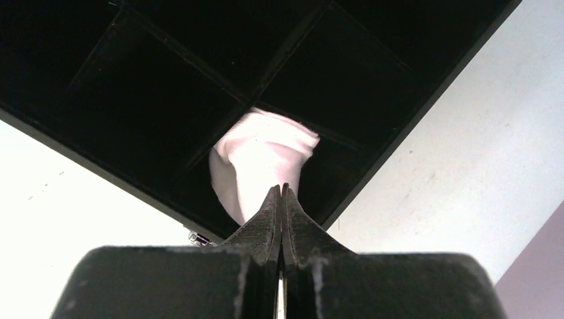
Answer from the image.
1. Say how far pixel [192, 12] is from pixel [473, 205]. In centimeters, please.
The real-world distance between pixel [192, 12] and pixel [473, 205] is approximately 33.0 cm.
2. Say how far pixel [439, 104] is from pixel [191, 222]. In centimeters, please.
The real-world distance between pixel [439, 104] and pixel [191, 222] is approximately 24.2 cm.
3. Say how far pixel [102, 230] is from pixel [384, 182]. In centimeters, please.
The real-world distance between pixel [102, 230] and pixel [384, 182] is approximately 26.0 cm.
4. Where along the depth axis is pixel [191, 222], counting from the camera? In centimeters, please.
Pixel [191, 222] appears at a camera distance of 17.6 cm.
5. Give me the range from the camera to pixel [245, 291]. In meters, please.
The estimated depth of pixel [245, 291] from the camera is 0.035 m.
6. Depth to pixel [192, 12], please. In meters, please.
The distance between the lens and pixel [192, 12] is 0.196 m.
